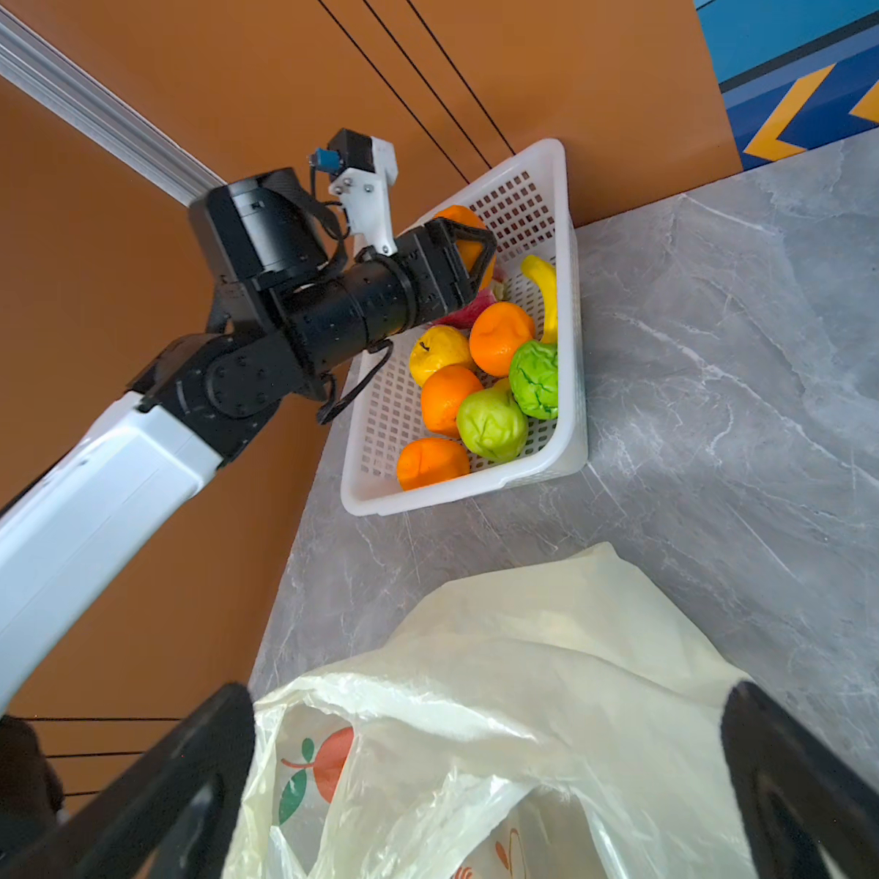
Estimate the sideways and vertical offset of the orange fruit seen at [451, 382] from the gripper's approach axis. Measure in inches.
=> 2 in to the left, 4 in down.
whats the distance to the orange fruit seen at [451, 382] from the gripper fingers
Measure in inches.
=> About 17 in.
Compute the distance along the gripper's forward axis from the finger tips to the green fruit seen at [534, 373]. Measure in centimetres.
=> About 36 cm.
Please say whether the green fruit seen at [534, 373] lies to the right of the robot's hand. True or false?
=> True.
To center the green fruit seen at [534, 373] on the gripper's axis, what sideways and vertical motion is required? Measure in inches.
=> 2 in to the right, 3 in down.
